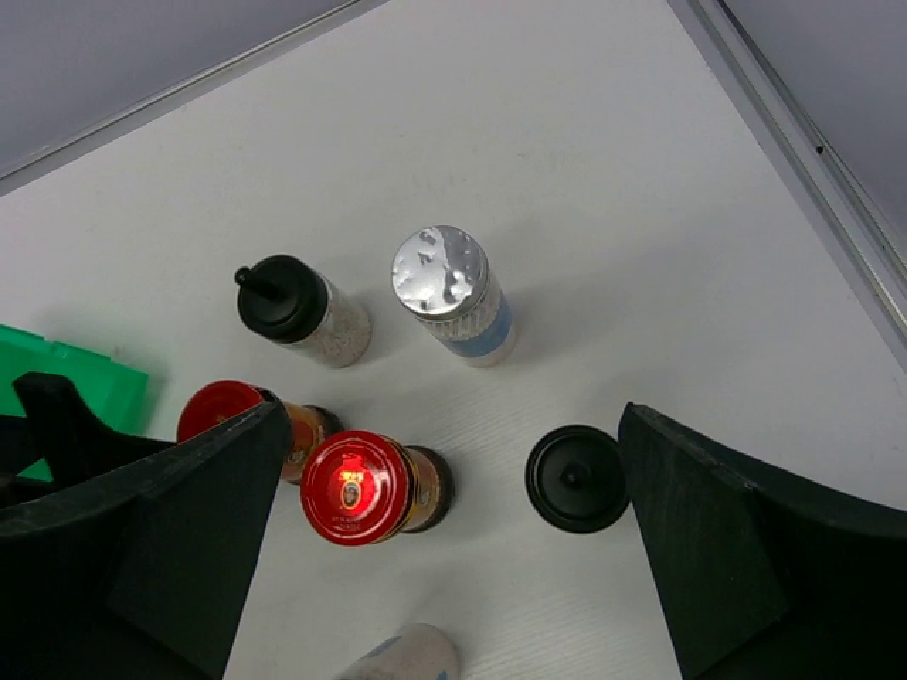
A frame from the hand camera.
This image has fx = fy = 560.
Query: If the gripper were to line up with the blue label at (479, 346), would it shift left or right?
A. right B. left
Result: A. right
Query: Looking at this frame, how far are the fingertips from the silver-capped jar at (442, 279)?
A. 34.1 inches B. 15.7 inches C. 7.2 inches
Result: C. 7.2 inches
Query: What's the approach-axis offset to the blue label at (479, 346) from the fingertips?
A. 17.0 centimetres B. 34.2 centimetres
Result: A. 17.0 centimetres
